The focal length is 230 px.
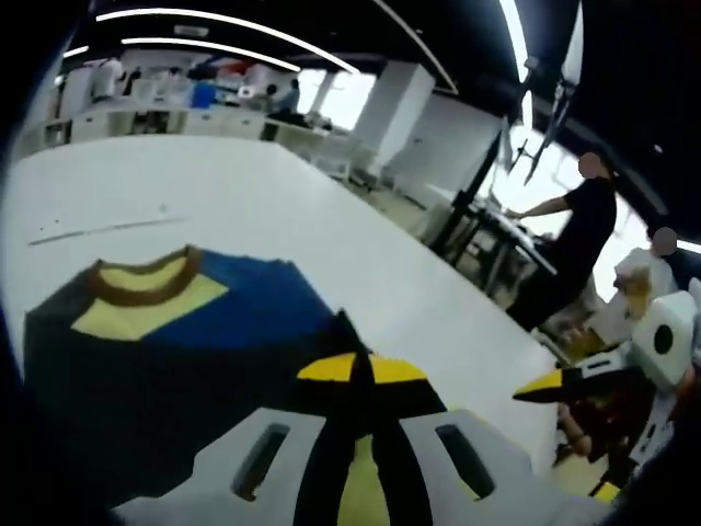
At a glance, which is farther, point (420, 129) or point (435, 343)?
point (420, 129)

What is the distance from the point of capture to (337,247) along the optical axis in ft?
1.15

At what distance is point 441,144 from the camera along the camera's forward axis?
3.82 meters

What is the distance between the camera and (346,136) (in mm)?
2188

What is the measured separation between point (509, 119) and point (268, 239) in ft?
2.42

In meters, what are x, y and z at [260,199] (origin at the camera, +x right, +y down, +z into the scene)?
(-0.174, -0.103, 0.372)

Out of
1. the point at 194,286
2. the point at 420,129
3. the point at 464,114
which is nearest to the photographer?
the point at 194,286

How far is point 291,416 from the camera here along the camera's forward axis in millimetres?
59

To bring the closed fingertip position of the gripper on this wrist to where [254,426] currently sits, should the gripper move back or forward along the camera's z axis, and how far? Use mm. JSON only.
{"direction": "back", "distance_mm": 73}

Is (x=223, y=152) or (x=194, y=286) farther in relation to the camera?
(x=223, y=152)

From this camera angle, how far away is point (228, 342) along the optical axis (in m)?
0.15

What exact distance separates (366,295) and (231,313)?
0.522 feet

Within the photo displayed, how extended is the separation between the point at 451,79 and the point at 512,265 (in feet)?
11.65

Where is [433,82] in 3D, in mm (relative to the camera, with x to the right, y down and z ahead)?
(1350, -3235, 3220)

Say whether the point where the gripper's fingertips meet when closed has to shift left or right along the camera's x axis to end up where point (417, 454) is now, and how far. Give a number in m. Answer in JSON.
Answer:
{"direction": "right", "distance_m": 0.018}

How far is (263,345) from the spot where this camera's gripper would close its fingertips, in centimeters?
8.6

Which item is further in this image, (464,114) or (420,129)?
(420,129)

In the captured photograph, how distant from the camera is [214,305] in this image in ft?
0.56

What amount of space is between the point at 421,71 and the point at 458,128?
1.29m

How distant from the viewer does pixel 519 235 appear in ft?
1.59

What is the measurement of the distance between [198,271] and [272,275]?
0.259 feet

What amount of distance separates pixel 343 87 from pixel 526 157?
4.70 m

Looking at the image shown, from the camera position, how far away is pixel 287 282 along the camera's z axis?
0.23m

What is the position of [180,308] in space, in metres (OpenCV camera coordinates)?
(-0.148, 0.041, 0.147)

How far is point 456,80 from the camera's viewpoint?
305.1 centimetres

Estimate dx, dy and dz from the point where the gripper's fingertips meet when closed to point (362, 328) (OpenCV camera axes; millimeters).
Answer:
(5, 20, 108)

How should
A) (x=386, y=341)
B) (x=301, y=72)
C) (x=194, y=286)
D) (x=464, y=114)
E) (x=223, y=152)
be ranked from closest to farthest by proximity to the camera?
(x=194, y=286), (x=386, y=341), (x=223, y=152), (x=464, y=114), (x=301, y=72)
